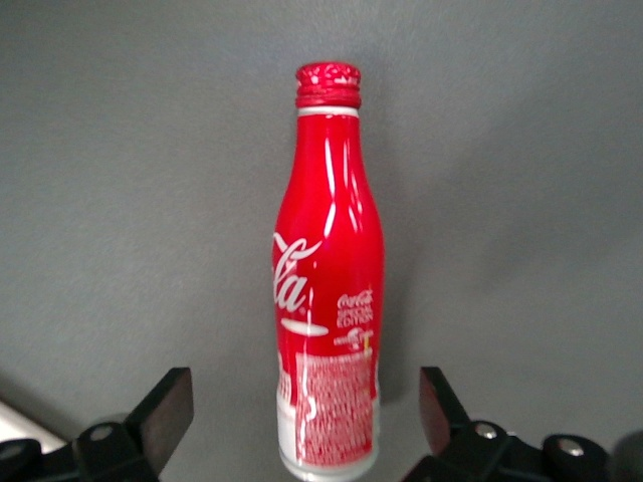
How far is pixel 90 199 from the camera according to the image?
192 millimetres

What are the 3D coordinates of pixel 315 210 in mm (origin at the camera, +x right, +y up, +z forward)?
(-4, 11, 142)

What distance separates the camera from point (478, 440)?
0.091m

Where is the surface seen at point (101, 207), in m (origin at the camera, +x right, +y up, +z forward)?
(-0.112, 0.017, 0.193)

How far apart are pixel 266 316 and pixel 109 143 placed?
0.381 feet

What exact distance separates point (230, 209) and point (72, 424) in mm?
153

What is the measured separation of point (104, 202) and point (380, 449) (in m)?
0.198

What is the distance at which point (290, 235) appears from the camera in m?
0.146

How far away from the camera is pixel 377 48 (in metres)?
0.180

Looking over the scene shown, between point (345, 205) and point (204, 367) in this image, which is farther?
point (204, 367)

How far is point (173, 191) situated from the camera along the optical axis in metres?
0.191

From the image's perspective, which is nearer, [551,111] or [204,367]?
[551,111]

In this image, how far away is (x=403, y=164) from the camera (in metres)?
0.189

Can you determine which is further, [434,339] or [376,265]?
[434,339]

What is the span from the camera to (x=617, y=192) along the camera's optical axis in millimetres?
192

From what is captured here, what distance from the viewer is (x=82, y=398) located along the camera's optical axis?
0.694 ft

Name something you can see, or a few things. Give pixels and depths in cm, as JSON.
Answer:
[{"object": "bottle", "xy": [330, 271], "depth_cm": 14.1}]

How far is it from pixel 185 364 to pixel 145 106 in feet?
0.437
